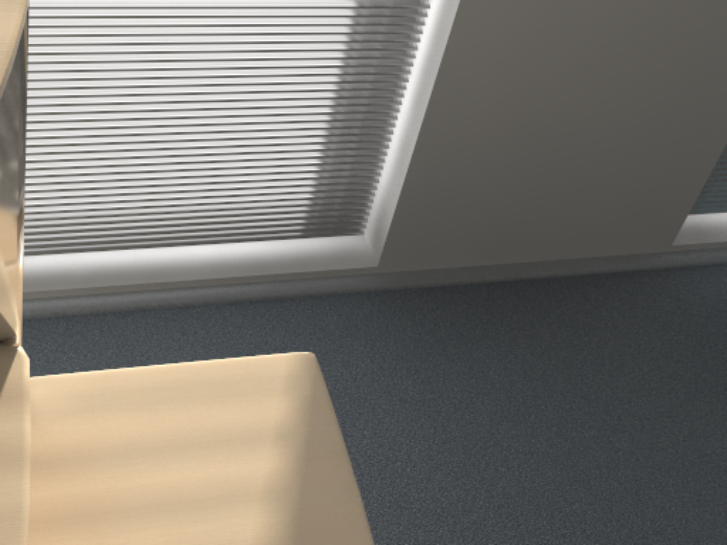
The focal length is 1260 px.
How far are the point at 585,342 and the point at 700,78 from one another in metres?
0.65

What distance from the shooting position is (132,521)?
1.52 meters

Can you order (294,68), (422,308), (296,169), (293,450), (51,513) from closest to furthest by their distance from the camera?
(51,513)
(293,450)
(294,68)
(296,169)
(422,308)

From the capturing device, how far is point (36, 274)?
269 centimetres

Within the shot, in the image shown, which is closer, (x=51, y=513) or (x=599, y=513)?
(x=51, y=513)

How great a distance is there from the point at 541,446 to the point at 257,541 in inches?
50.6

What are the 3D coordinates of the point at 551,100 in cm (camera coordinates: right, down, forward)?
(40, -37, 270)

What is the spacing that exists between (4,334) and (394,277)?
1.57m

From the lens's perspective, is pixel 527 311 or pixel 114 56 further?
pixel 527 311

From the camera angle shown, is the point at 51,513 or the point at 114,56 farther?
the point at 114,56

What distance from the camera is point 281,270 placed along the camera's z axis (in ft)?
9.37

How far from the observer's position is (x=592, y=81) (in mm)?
2698

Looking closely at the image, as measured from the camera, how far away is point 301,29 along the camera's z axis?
2454 millimetres

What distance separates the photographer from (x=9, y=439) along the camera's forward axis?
1.38m

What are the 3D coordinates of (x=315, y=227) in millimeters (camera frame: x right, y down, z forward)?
(-109, -101, 2869)

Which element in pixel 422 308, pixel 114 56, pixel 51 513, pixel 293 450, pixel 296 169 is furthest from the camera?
pixel 422 308

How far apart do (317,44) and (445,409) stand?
83cm

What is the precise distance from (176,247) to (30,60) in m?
0.65

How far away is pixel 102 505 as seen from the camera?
1.53 meters

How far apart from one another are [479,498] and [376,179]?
0.74 metres

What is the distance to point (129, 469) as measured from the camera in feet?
5.17

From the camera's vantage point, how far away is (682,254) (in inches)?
127

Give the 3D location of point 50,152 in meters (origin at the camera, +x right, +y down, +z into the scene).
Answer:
(-0.62, -0.24, 2.48)
